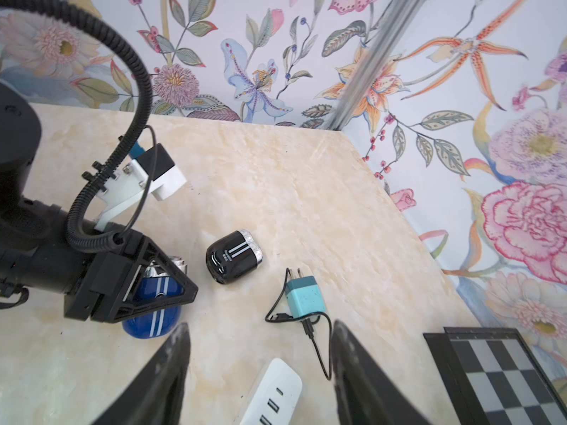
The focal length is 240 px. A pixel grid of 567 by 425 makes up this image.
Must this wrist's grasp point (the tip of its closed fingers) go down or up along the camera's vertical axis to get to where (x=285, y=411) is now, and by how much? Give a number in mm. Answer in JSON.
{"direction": "down", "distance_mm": 136}

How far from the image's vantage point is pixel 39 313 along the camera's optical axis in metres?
0.21

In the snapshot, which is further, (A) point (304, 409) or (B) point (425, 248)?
(B) point (425, 248)

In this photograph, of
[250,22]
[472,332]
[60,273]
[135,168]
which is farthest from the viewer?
[250,22]

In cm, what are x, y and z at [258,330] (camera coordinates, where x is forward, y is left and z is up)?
(29.7, 3.2, -13.6)

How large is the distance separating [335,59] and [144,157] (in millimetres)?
507

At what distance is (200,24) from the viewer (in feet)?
1.28

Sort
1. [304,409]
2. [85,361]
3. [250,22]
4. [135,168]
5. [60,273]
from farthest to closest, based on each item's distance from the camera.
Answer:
[250,22] → [304,409] → [85,361] → [135,168] → [60,273]

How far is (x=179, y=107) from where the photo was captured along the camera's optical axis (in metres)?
0.49

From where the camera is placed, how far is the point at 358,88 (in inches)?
24.46

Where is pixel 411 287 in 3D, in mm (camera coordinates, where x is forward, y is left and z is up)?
(451, -224, -123)

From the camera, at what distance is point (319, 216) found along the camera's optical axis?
45.7 cm

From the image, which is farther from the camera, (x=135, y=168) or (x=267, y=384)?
(x=267, y=384)

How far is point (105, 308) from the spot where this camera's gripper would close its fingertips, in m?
0.14

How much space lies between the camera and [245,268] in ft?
0.99

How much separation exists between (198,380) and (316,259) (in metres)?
0.23

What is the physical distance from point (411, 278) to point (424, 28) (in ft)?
1.58

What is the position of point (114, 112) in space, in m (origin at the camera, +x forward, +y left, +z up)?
(0.391, 0.303, 0.166)

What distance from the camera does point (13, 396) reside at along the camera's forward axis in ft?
0.59

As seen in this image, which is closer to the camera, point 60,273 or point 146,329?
point 60,273

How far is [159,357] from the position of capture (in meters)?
0.07

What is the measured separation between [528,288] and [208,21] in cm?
67.6

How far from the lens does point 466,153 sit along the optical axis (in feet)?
1.58

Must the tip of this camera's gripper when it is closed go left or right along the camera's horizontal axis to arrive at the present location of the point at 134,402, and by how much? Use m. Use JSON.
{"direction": "left", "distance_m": 0.030}

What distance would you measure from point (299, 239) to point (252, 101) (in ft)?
1.09

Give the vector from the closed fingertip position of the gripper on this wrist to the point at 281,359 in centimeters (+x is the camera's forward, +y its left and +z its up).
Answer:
(19.4, -0.5, -11.6)

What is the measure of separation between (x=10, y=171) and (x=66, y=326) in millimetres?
190
